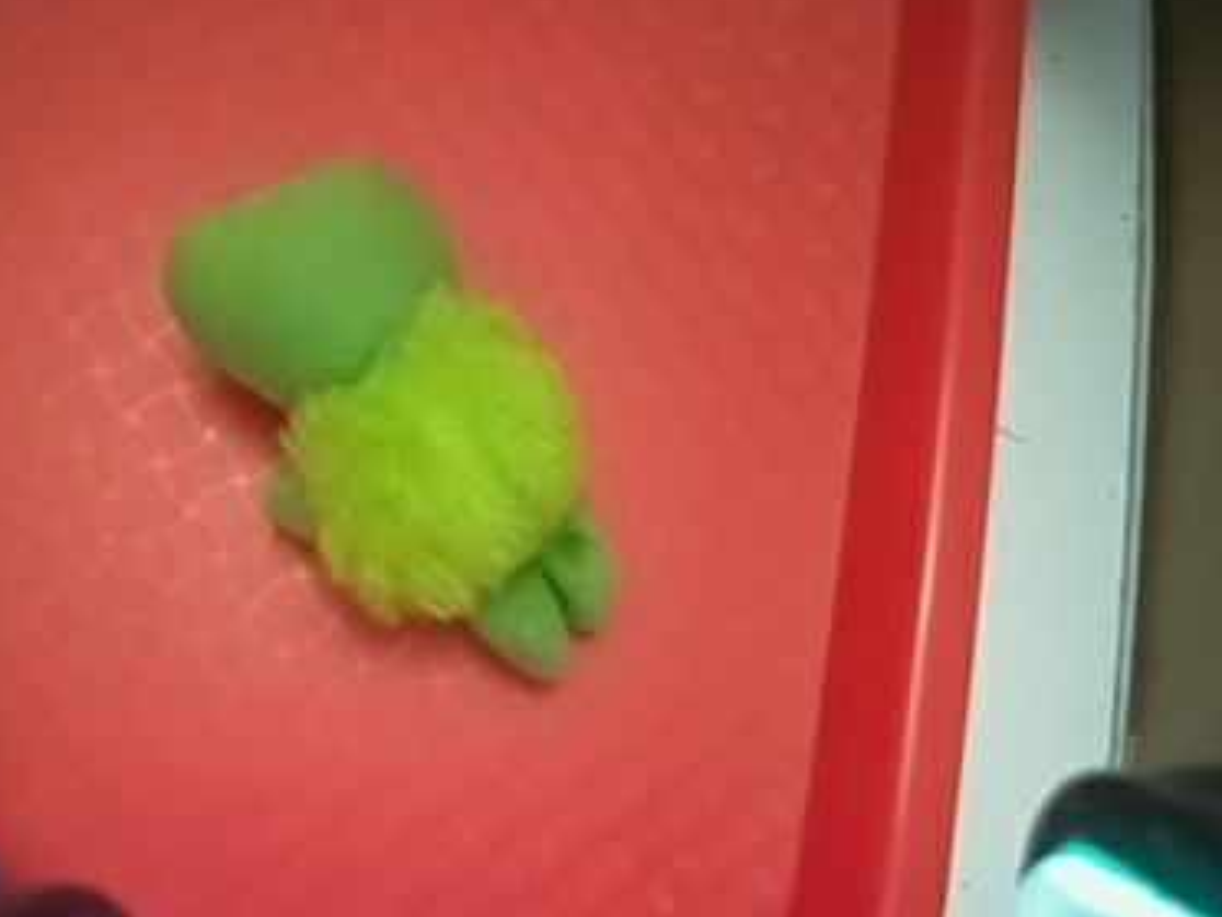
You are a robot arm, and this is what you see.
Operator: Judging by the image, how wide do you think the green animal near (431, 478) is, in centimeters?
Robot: ~4.3 cm
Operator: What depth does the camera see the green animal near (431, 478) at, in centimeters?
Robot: ~13.0 cm
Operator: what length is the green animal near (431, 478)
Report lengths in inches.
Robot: ~2.8 in
